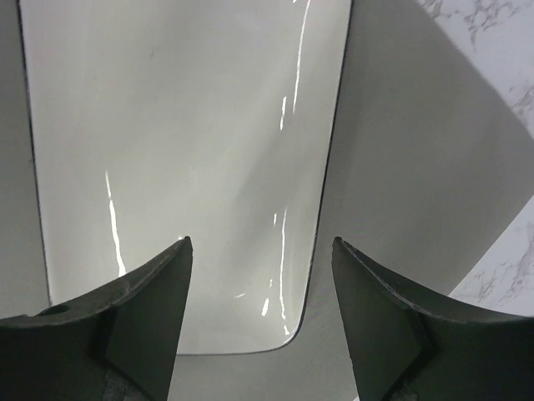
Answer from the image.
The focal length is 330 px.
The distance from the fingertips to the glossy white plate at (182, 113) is 3.8 inches.
